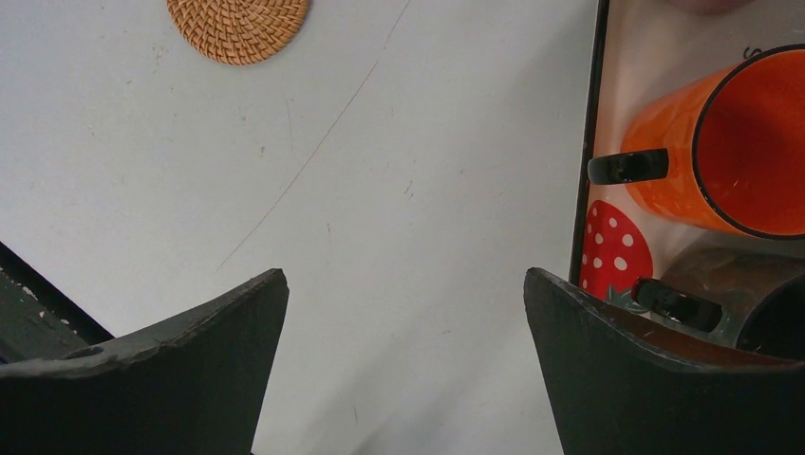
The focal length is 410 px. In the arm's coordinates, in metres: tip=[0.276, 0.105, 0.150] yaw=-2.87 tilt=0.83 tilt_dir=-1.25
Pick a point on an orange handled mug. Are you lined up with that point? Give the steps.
Orange handled mug: at (708, 163)
Spot straight below the gripper: (416, 242)
Gap right in the image: about 0.188 m
Gap up in the image: about 0.052 m
Image right, in the arm's axes = (cos(yaw), sin(yaw)) = (cos(-2.87), sin(-2.87)) = (-0.963, -0.268)
Image up, in the arm's axes = (-sin(yaw), cos(yaw)) = (0.268, -0.963)
Move = gap right * image right + gap up * image up = 0.188 * (-0.963, -0.268) + 0.052 * (0.268, -0.963) = (-0.167, -0.100) m
Goal = tip + move = (0.276, 0.105) + (-0.167, -0.100) = (0.109, 0.005) m
Distance to move = sqrt((-0.167)^2 + (-0.100)^2) = 0.195 m
Lined up (within 0.02 m)? 0.195 >= 0.02, so no
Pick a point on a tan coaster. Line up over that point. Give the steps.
Tan coaster: at (238, 30)
Spot straight below the gripper: (416, 242)
Gap right in the image: about -0.120 m
Gap up in the image: about 0.144 m
Image right, in the arm's axes = (cos(yaw), sin(yaw)) = (cos(-2.87), sin(-2.87)) = (-0.963, -0.268)
Image up, in the arm's axes = (-sin(yaw), cos(yaw)) = (0.268, -0.963)
Move = gap right * image right + gap up * image up = -0.120 * (-0.963, -0.268) + 0.144 * (0.268, -0.963) = (0.154, -0.107) m
Goal = tip + move = (0.276, 0.105) + (0.154, -0.107) = (0.430, -0.002) m
Distance to move = sqrt(0.154^2 + (-0.107)^2) = 0.188 m
Lined up before the move (within 0.02 m)? 0.188 >= 0.02, so no
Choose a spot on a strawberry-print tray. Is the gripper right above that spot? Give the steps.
Strawberry-print tray: at (664, 46)
Spot straight below the gripper: (416, 242)
Gap right in the image: about 0.159 m
Gap up in the image: about 0.127 m
Image right, in the arm's axes = (cos(yaw), sin(yaw)) = (cos(-2.87), sin(-2.87)) = (-0.963, -0.268)
Image up, in the arm's axes = (-sin(yaw), cos(yaw)) = (0.268, -0.963)
Move = gap right * image right + gap up * image up = 0.159 * (-0.963, -0.268) + 0.127 * (0.268, -0.963) = (-0.119, -0.165) m
Goal = tip + move = (0.276, 0.105) + (-0.119, -0.165) = (0.157, -0.060) m
Distance to move = sqrt((-0.119)^2 + (-0.165)^2) = 0.203 m
Lined up (within 0.02 m)? 0.203 >= 0.02, so no
